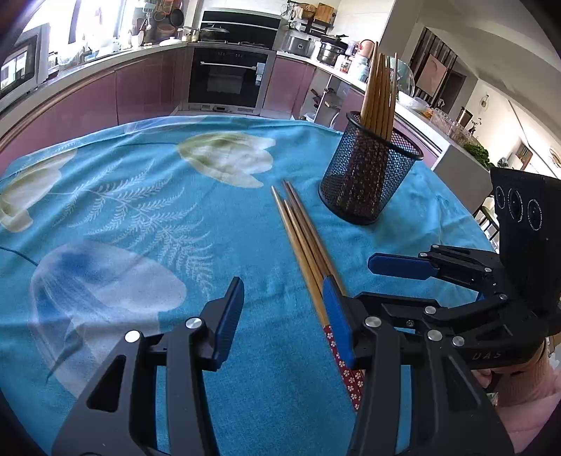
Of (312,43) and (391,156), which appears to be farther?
(312,43)

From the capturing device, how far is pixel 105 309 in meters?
0.100

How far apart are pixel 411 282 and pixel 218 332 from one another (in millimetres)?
195

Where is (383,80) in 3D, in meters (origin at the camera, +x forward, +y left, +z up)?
(0.191, -0.118, 0.172)

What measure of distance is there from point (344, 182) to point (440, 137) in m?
0.636

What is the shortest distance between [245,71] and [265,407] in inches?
93.77

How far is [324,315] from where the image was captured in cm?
14.4

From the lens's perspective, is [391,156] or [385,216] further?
[385,216]

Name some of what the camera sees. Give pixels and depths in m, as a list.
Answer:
- built-in black oven (228, 79): 1.795 m
- blue flowered cloth (140, 218): 0.158 m

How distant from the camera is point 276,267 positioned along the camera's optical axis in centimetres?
16.5

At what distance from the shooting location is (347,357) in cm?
6.6

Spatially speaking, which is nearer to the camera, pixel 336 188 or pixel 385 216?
pixel 336 188

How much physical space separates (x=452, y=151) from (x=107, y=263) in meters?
0.864

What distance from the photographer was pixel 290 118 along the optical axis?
2.256 m

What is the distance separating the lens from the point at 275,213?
204mm

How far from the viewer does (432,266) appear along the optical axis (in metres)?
0.139

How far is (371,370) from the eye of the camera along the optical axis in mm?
53

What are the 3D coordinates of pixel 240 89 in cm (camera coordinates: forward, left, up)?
(191.1, 44.8, 143.2)
